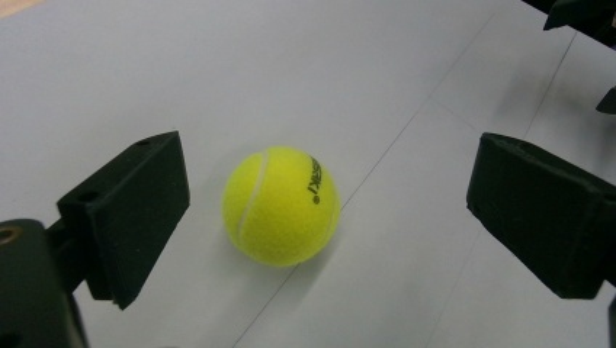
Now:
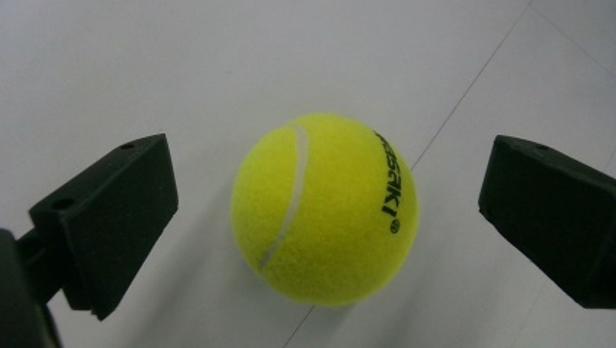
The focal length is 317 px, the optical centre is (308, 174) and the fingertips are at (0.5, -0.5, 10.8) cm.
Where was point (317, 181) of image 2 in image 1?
[271, 172]
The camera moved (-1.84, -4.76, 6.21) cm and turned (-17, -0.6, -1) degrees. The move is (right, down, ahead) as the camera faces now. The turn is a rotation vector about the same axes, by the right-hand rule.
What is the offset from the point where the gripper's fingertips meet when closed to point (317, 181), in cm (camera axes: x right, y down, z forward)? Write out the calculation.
Same point in image 1: (271, 172)
Lens distortion: small
Corrected for the turn = (271, 172) rotated by (17, 0.6, 1) degrees = (274, 74)
Parallax in y = 74 - 181 = -107 px
Pixels from centre = 74 - 174 = -100 px
Depth = (focal length * move down - pixels from centre * move ahead) / parallax = (317 * (-4.76) - (-100) * 6.21) / (-107) = (-1508.92 - (-621)) / (-107) = -887.92 / (-107) = 8.3 cm
Right of the camera = (x - centre x) * depth / focal length = (317 - 308) * 8.3 / 317 = 0.2 cm
Down from the camera = (y - centre y) * depth / focal length = (181 - 174) * 8.3 / 317 = 0.2 cm
From the fingertips = (right, down, depth) - fingertips = (0.2, 0.2, 8.3) - (0.5, -0.5, 10.8) = (-0.3, 0.7, -2.5) cm
Would the fingertips close on that exact spot? maybe
